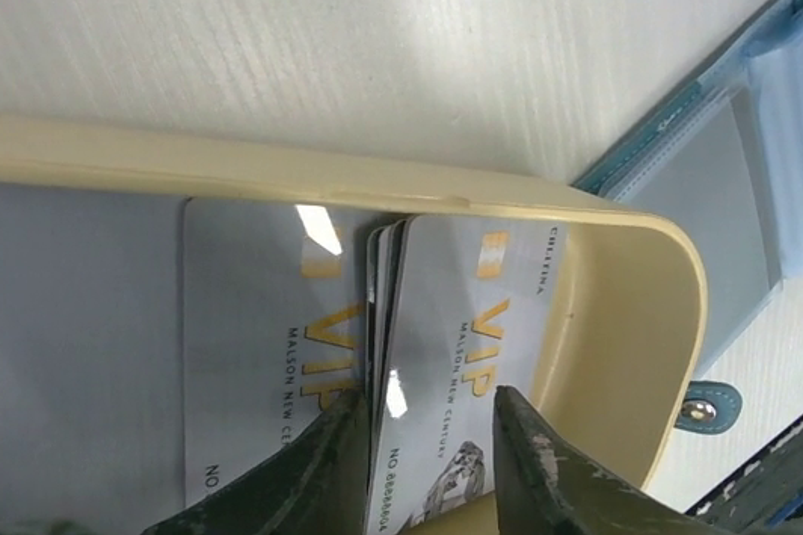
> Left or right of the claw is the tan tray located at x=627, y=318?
right
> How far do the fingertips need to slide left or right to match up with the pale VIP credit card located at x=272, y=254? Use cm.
2.9 left
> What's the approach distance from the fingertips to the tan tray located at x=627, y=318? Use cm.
2.5
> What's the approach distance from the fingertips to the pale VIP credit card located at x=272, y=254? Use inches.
0.3
